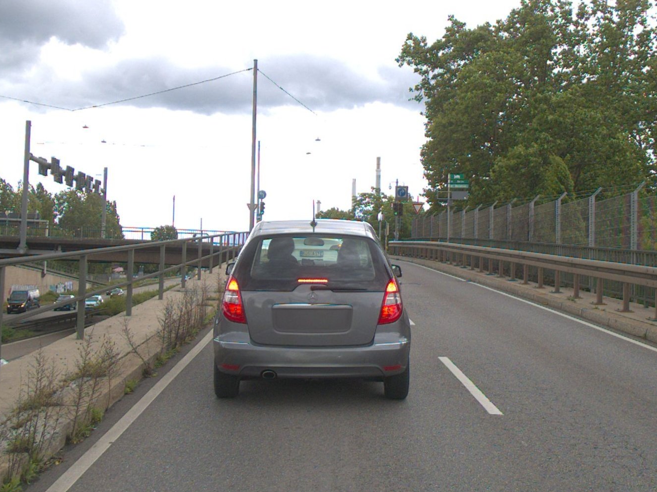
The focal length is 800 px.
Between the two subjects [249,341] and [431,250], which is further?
[431,250]

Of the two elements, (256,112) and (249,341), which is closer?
(249,341)

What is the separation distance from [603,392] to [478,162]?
103 ft

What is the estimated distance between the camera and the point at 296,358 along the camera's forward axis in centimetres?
668

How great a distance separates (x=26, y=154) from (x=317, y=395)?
53.8m

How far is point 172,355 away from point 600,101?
1430 inches

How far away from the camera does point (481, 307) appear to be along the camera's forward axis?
610 inches

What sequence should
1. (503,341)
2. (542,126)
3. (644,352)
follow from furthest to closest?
1. (542,126)
2. (503,341)
3. (644,352)

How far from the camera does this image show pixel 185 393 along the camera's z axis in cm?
743

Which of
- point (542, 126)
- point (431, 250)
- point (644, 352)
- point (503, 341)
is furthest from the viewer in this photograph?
point (431, 250)

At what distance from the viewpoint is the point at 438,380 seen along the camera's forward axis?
8.21 m

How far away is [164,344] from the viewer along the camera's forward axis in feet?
30.3

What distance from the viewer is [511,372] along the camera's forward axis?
878 cm

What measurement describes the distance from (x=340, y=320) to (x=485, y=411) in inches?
57.1

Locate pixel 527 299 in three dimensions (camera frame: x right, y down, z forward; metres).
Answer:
(4.35, 1.11, 17.50)

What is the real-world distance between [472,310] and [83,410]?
10.2m

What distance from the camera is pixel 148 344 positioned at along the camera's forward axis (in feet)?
30.7

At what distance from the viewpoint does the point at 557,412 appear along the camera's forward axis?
6801 millimetres

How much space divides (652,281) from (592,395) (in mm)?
5910

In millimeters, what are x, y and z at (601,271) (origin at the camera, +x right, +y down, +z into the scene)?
(5145, 460, 15051)

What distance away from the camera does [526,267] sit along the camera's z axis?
20.6 m

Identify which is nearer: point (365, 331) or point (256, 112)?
point (365, 331)

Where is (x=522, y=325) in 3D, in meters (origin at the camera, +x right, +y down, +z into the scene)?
(3.16, 1.23, 13.03)
